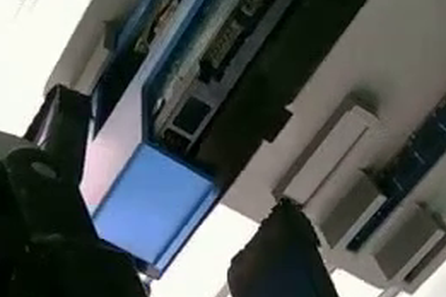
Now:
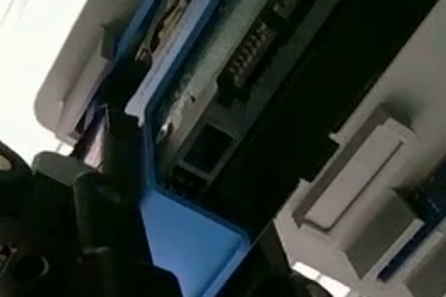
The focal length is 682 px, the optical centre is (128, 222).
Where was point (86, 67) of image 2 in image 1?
[91, 56]
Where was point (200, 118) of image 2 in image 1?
[186, 91]
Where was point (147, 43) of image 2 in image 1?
[145, 36]
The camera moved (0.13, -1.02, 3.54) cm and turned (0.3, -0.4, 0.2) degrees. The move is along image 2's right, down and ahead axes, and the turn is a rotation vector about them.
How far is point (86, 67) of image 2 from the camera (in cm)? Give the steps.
Match in image 1: (91, 56)
Lens distortion: small
Without the rotation = (91, 56) rotated by (-0.3, 0.4, -0.2) degrees = (95, 60)
Disparity in x = 95 - 86 = 9 px, too small to triangulate
Depth by eye: about 25.6 cm
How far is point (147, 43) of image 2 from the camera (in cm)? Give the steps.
Match in image 1: (145, 36)
Lens distortion: small
Without the rotation = (145, 36) rotated by (-0.3, 0.4, -0.2) degrees = (149, 40)
Disparity in y = 40 - 43 = -3 px, too small to triangulate
Depth by eye: about 20.1 cm
